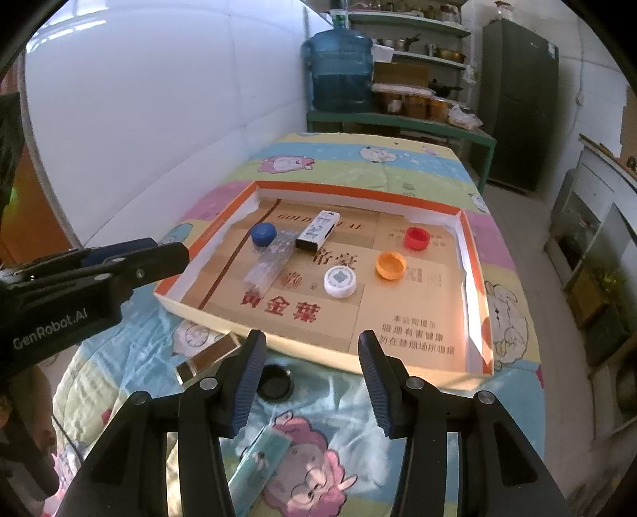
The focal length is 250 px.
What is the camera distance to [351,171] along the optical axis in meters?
0.42

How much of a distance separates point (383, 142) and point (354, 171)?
228 mm

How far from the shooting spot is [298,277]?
242 millimetres

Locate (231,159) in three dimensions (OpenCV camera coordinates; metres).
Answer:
(-0.179, -0.247, 0.474)

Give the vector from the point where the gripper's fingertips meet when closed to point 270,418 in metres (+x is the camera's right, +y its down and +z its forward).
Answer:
(-0.033, 0.069, 0.025)

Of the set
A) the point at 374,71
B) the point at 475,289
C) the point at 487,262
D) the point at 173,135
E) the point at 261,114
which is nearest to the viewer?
the point at 475,289

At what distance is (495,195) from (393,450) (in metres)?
1.98

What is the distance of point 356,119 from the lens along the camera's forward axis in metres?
0.84

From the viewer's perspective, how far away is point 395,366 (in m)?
0.09

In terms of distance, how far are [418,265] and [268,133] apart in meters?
0.58

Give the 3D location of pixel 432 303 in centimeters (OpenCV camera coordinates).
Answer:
(11.2, 2.9, 21.2)

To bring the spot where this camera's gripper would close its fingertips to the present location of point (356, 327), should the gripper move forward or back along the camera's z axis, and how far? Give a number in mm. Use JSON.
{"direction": "forward", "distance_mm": 74}

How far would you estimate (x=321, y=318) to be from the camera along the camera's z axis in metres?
0.21

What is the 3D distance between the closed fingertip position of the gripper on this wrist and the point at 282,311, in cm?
9.3

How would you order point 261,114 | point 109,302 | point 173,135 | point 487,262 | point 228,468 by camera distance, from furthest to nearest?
point 261,114 > point 173,135 > point 487,262 > point 228,468 > point 109,302

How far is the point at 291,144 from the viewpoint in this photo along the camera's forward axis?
22.63 inches

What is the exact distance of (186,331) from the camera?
0.21m

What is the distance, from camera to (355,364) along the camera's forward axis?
6.35 inches

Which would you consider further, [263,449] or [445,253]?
[445,253]

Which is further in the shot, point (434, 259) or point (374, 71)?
point (374, 71)

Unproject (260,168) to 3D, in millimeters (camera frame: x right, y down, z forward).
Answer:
(-110, -215, 465)

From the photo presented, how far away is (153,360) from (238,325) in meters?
0.10

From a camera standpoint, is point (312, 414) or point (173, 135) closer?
point (312, 414)

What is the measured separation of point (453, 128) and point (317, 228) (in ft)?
2.93

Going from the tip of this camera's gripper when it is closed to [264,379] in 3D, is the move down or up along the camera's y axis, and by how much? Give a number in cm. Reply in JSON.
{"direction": "down", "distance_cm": 4.5}

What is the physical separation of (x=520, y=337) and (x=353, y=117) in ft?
3.12

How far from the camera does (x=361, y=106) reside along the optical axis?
82.8 centimetres
